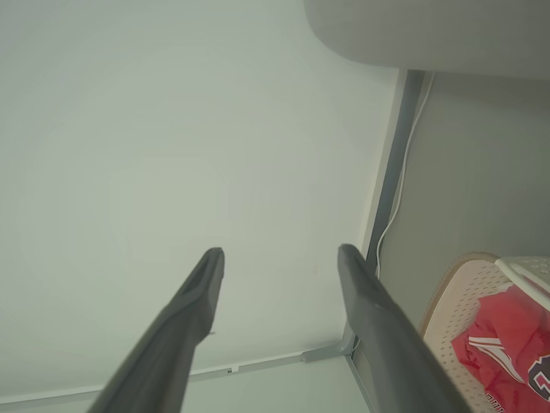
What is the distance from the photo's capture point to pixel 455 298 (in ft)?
1.463

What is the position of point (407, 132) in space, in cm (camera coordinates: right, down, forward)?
(33.5, -18.9, 72.5)

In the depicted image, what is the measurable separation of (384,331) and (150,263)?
75.7cm

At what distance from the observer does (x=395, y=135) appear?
72.7 cm

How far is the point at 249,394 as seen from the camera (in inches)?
34.54

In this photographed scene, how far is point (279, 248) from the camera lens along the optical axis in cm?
80.8

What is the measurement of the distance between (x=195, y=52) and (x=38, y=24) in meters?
0.259

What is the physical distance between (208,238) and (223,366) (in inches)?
20.94

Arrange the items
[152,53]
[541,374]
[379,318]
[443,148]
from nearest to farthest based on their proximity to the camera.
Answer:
1. [379,318]
2. [541,374]
3. [152,53]
4. [443,148]

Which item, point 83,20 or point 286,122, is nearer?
point 83,20

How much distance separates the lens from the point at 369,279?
0.295 ft

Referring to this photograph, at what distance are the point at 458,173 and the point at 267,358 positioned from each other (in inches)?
33.85

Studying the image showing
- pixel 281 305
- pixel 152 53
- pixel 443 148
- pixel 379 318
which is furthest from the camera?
pixel 281 305

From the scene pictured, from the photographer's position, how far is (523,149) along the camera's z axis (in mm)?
450

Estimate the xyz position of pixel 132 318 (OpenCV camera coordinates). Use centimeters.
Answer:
(-41.4, 32.4, 78.8)

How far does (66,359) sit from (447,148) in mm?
1169

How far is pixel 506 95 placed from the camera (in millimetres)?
478

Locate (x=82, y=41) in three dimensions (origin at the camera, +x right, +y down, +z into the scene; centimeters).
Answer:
(-33.8, -28.9, 50.4)

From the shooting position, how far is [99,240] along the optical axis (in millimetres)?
668

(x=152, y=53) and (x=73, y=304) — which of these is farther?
(x=73, y=304)

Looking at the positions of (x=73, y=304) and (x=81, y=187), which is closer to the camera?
(x=81, y=187)

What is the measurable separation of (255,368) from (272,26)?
39.80 inches

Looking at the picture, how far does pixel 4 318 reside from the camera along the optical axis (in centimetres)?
68.7
